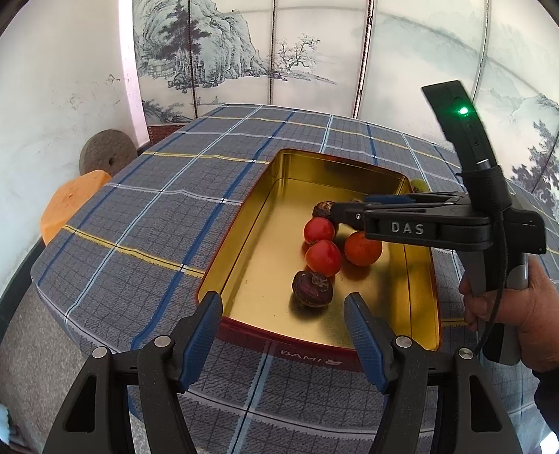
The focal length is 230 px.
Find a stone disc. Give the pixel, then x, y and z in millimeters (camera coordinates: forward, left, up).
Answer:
(106,155), at (1128, 1113, 470)

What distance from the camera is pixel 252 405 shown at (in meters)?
0.124

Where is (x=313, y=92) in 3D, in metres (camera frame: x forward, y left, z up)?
(0.922, -0.156, 0.619)

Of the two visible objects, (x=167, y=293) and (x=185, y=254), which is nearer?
(x=167, y=293)

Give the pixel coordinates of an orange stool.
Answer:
[71,202]

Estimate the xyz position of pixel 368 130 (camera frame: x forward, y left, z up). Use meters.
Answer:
(0.520, -0.225, 0.248)

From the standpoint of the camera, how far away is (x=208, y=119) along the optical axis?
53.0 cm

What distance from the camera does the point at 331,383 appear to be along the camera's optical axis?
14.0 centimetres

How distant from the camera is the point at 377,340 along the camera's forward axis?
0.074 metres

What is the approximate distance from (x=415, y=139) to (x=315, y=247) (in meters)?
0.545

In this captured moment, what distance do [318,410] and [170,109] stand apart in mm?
1659

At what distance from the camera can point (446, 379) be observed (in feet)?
0.172

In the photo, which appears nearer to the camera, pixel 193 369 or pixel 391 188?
pixel 193 369

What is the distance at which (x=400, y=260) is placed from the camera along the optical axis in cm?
22.2

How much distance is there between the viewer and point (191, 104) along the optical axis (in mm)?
1219

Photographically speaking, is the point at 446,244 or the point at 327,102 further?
the point at 327,102

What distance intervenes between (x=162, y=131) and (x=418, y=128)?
1.582 metres

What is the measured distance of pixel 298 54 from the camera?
84.5 centimetres

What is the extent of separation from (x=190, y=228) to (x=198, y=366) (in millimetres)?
199
